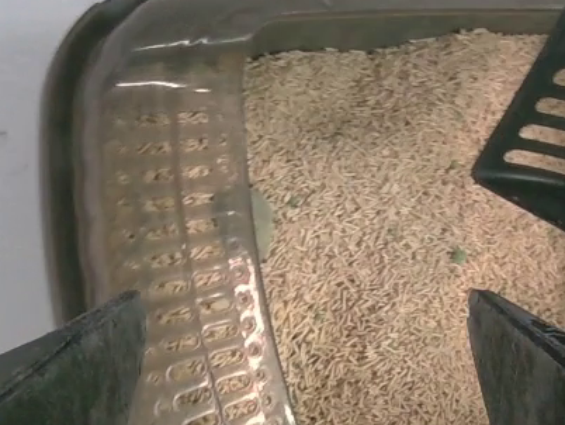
Looking at this photo, which direction (right or left) should the gripper shift to line up with the litter box at (160, 51)?
A) left B) right
-> A) left
Moving 20 cm along the pointing direction, do the gripper's fingertips undershoot the litter box at (160, 51)?
A) No B) Yes
-> A) No
